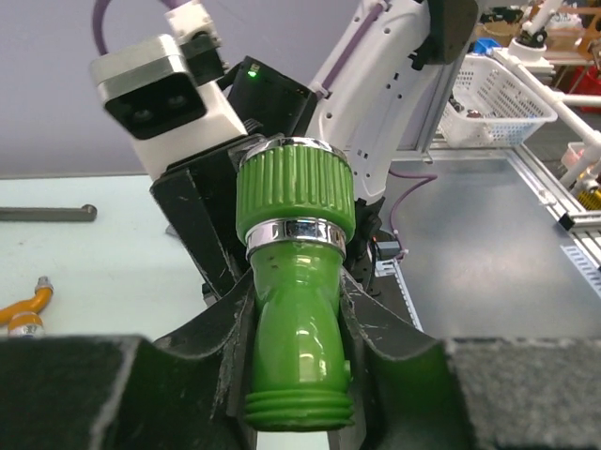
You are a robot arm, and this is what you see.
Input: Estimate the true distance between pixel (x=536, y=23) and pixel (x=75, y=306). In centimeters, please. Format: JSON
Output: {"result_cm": 139.6}
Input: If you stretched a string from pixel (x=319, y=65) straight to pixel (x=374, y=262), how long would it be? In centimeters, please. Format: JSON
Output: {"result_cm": 39.5}
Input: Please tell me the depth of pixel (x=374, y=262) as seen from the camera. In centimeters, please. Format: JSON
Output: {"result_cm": 61.2}
